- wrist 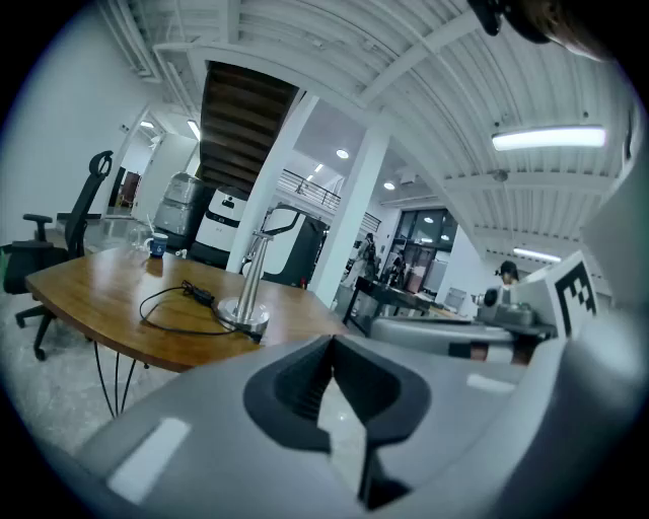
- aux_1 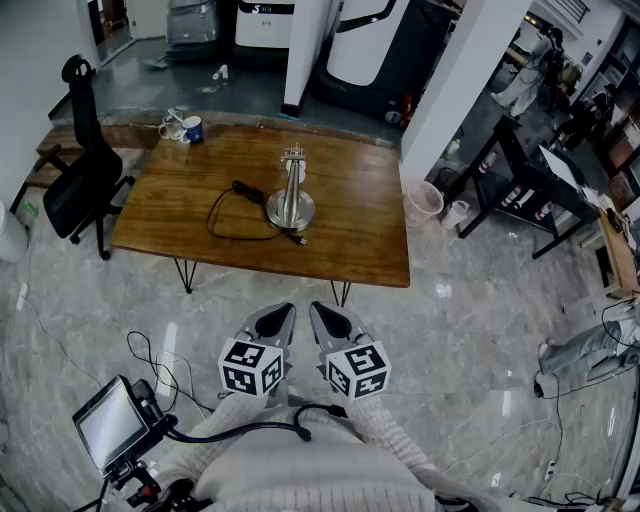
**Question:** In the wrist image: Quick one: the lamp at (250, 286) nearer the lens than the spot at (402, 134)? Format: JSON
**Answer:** {"estimate": true}

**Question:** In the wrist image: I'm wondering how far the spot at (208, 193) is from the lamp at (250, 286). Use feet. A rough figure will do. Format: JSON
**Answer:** {"estimate_ft": 8}

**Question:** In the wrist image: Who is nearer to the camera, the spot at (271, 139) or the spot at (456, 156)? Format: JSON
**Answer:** {"estimate": "spot at (456, 156)"}

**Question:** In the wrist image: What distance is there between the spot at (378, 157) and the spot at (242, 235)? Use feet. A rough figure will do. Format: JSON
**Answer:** {"estimate_ft": 5}

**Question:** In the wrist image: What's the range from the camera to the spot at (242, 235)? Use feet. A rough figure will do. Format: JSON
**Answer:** {"estimate_ft": 4}

